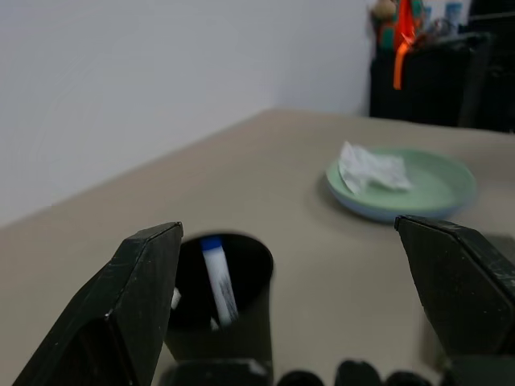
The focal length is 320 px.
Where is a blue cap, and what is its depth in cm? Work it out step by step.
Location: (211, 243)
Edge pixels: (201, 245), (220, 241)
Size in pixels = sqrt((220 - 201)^2 + (245 - 241)^2) = 19 px
Actual size ≈ 1.3 cm
Depth = focal length * actual size / size in pixels = 320 * 1.3 / 19 = 21.9 cm
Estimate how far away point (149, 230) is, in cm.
9.2
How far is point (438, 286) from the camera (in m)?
0.081
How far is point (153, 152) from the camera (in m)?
0.664
